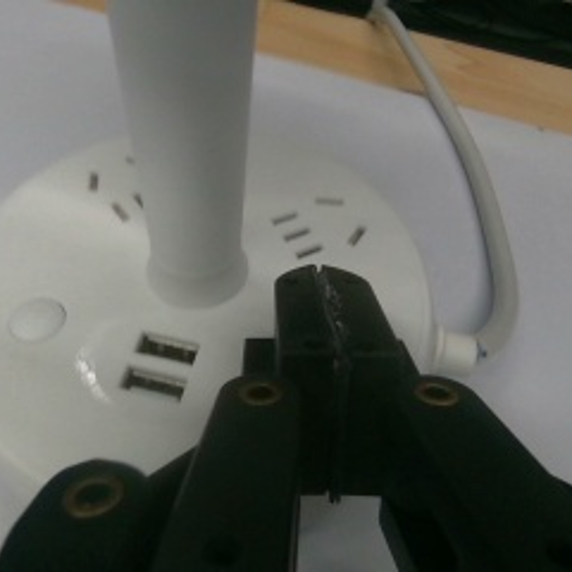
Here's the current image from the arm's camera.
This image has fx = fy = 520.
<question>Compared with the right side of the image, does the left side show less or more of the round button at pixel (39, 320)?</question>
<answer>more</answer>
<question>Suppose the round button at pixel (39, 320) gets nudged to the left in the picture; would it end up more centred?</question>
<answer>no</answer>
